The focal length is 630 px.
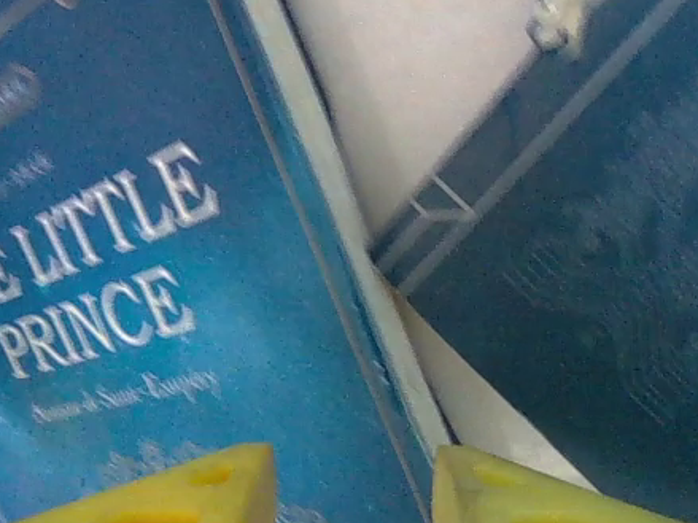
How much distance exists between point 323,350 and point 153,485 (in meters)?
0.041

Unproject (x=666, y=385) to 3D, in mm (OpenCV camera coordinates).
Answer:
(48, 19, 94)

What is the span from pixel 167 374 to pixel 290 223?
0.047m

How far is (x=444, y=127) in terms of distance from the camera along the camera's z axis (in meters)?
0.105

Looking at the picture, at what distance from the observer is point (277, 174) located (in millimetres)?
103

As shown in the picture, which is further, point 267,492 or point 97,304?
point 97,304

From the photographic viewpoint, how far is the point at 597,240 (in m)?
0.093

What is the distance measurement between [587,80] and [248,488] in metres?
0.071

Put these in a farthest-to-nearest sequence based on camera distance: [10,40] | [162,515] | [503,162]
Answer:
[10,40]
[503,162]
[162,515]

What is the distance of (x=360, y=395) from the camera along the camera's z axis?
4.36 inches

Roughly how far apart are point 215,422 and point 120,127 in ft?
0.198

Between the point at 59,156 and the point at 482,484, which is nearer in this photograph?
the point at 482,484

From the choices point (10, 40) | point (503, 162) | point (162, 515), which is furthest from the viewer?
point (10, 40)

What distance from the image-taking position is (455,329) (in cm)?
10.6

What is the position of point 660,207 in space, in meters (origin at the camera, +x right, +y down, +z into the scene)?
(0.044, -0.008, 0.088)

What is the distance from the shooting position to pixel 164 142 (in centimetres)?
11.1

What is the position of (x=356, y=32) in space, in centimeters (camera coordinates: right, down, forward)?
(0.1, -3.9, 10.6)

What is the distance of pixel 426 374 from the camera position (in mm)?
121

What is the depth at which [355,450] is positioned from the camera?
115 mm

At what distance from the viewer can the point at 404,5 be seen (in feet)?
0.334

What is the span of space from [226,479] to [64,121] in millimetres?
78
